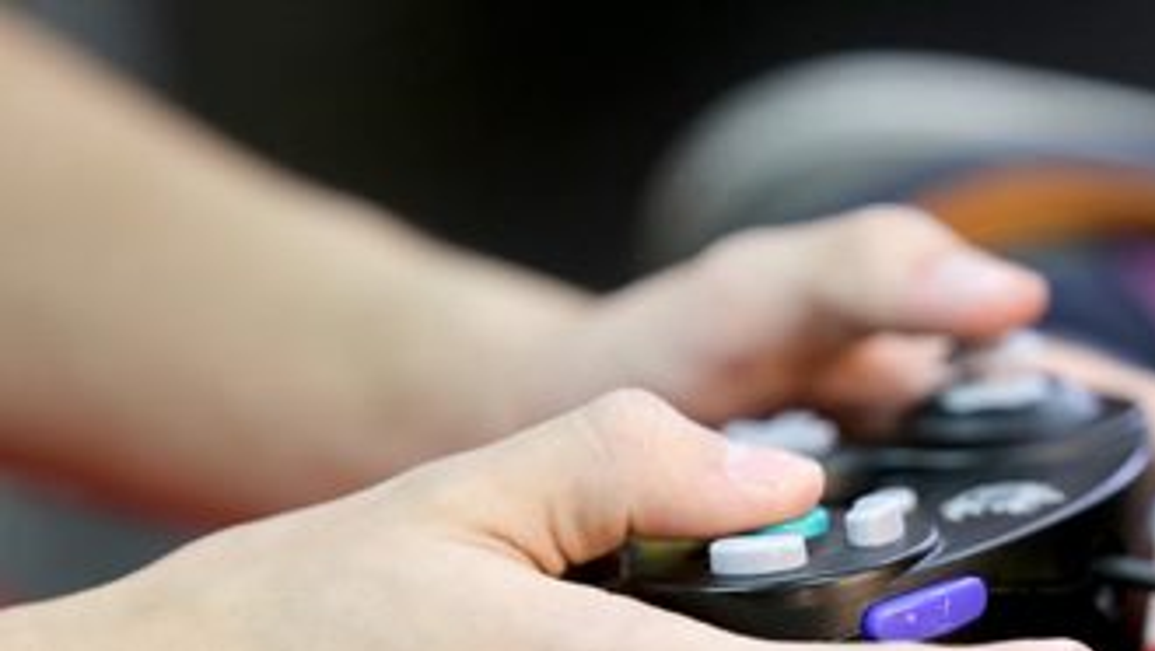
What would the purple button at (925, 610) measure tip to tip?
2.1 cm

Estimate the distance between the camera and the black game controller at (943, 547).
57.5 cm

